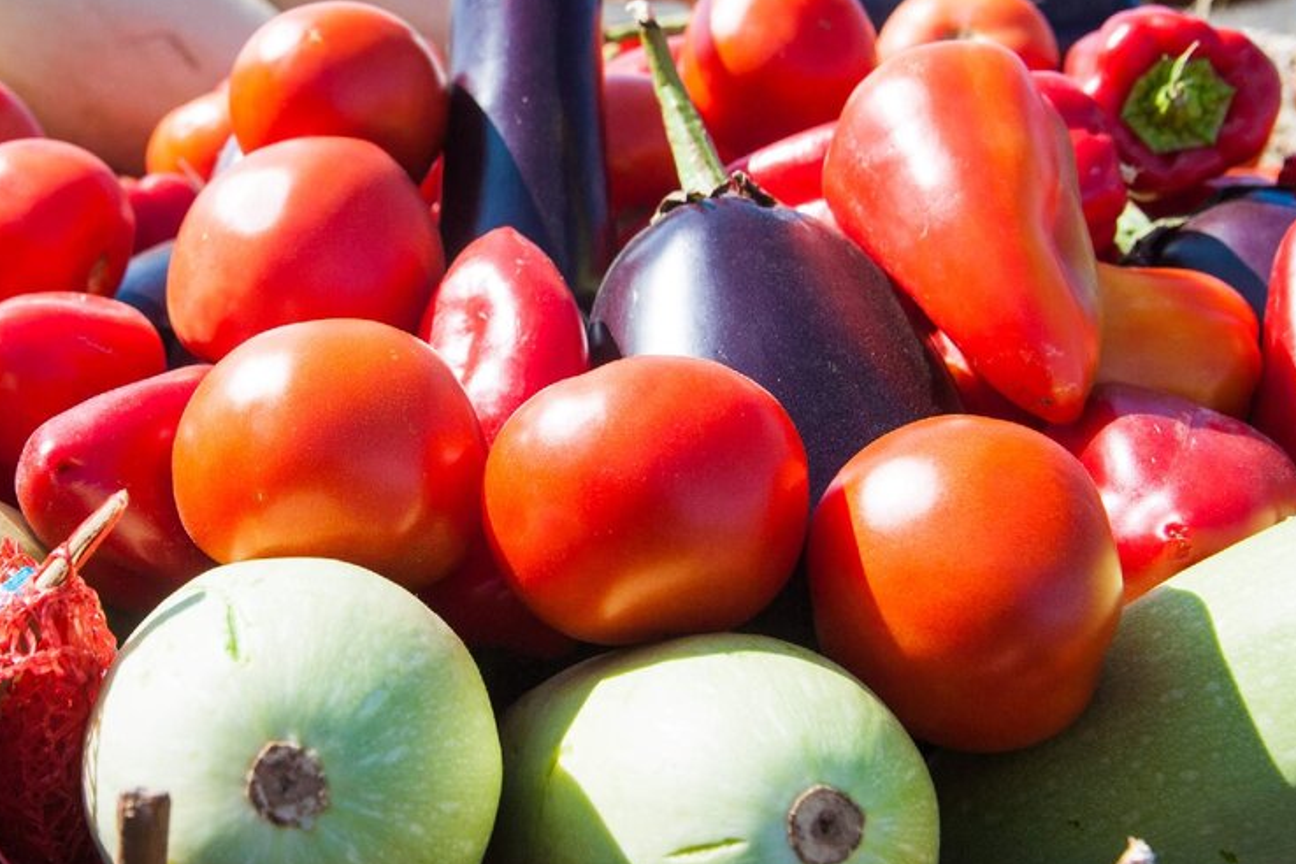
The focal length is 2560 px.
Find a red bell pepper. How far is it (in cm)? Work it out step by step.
Pixel: (973, 216)
Endpoints: (892, 55), (1073, 413)
Apparent size = sqrt((1073 - 892)**2 + (413 - 55)**2) = 401 px
Actual size ~ 10.5 cm
Distance from the camera = focal length * actual size / apparent size = 2560 * 10.5 / 401 = 67.0 cm
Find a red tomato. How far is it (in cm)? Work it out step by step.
Pixel: (966, 578)
Endpoints: (894, 431), (1042, 738)
Apparent size = sqrt((1042 - 894)**2 + (738 - 431)**2) = 341 px
Actual size ~ 7.5 cm
Distance from the camera = focal length * actual size / apparent size = 2560 * 7.5 / 341 = 56.3 cm
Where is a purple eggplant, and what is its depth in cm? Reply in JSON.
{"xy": [520, 48], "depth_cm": 75.0}
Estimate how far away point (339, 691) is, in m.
0.529
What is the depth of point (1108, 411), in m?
0.660
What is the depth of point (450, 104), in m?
0.770
